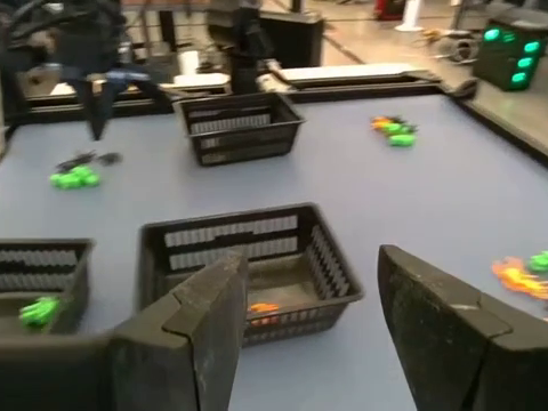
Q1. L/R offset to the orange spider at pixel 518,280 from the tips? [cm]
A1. right: 20.7 centimeters

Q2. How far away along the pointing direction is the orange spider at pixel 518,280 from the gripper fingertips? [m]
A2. about 0.194 meters

